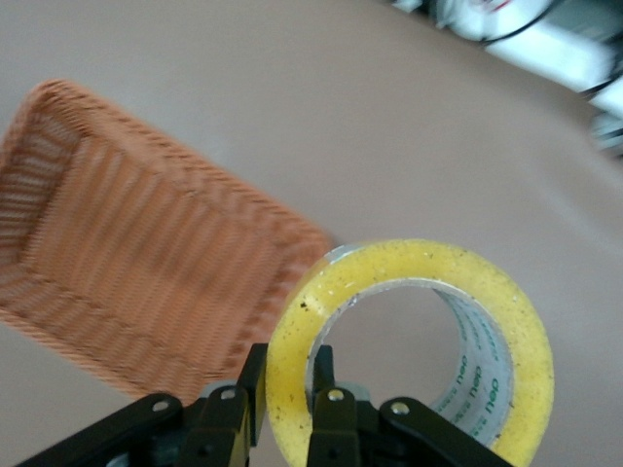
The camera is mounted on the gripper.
Operator: What depth does the camera see pixel column 590, row 396 at?
Robot: 45 centimeters
Operator: Which of pixel column 189, row 418 and pixel column 202, row 286 is the camera farther from?
Robot: Pixel column 202, row 286
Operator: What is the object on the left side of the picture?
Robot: An empty wicker basket
Operator: I need to know if the tape at column 409, row 355 is closer than 80 centimeters to the camera.
Robot: Yes
Operator: Estimate depth: the brown basket at column 146, row 263.
Robot: 43 centimeters
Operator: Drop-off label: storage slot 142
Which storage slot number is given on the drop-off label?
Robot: Slot 142
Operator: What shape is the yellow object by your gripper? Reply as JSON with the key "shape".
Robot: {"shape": "ring"}
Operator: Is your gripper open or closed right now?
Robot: Your gripper is partly open, with a gap between its two fingers.
